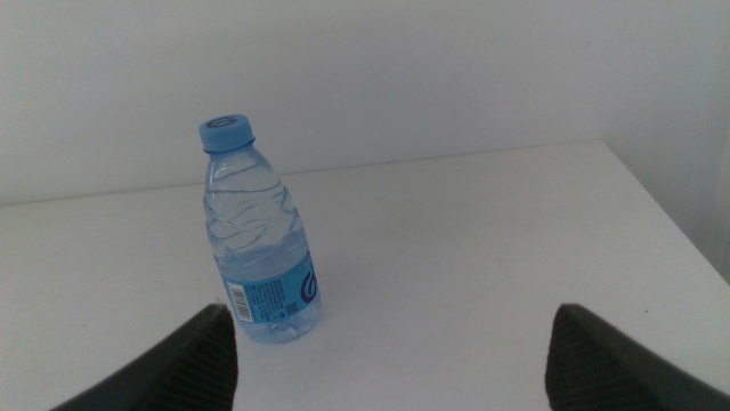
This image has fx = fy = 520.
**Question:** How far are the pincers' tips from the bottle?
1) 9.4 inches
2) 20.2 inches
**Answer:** 1)

